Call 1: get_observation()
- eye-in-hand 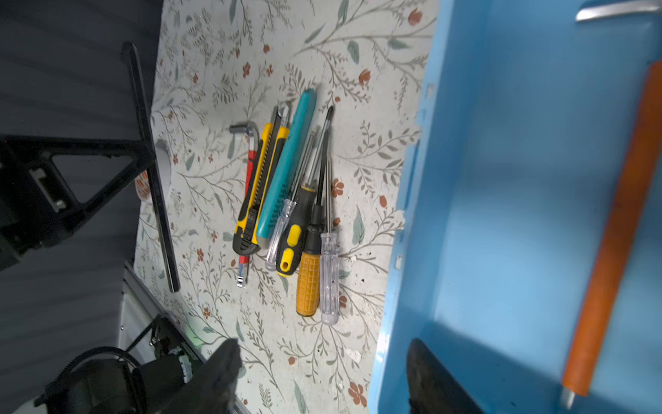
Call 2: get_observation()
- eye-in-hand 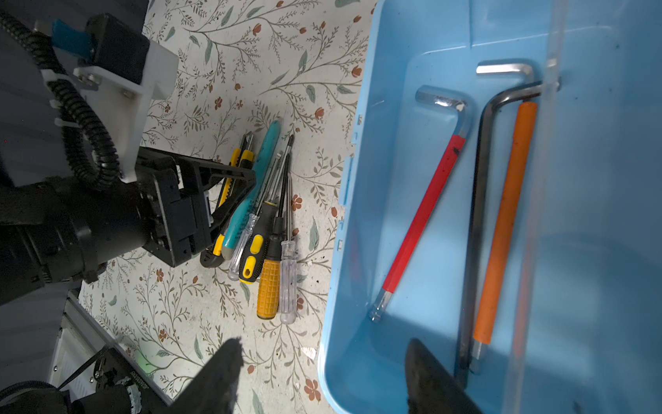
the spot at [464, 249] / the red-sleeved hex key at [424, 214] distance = 0.04 m
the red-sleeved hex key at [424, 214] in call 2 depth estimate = 0.21 m
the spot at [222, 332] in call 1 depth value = 0.35 m
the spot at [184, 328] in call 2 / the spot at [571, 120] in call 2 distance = 0.44 m
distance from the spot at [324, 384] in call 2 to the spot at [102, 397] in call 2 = 0.36 m
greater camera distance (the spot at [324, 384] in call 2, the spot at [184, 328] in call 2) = the spot at [184, 328] in call 2
